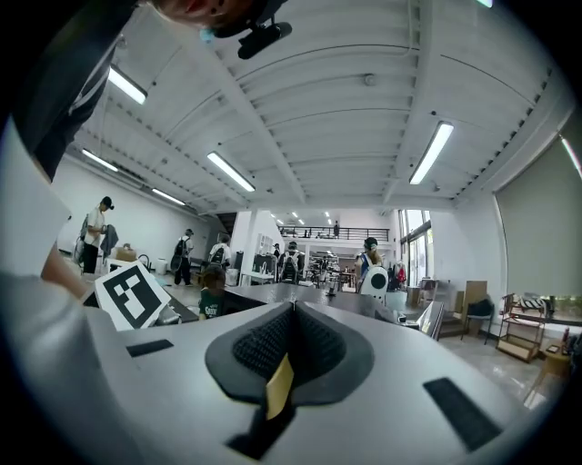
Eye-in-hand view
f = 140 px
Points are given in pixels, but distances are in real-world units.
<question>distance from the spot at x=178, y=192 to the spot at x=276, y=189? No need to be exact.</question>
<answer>It comes to 361 cm.</answer>
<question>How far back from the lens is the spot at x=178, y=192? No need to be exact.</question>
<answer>Close to 388 cm.</answer>
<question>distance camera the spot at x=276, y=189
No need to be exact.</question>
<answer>It's about 352 cm away.</answer>
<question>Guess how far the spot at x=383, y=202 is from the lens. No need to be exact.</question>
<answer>It's 297 cm away.</answer>
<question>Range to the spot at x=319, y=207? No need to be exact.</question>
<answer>I'd say 360 cm.</answer>
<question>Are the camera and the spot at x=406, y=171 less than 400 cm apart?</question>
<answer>Yes</answer>
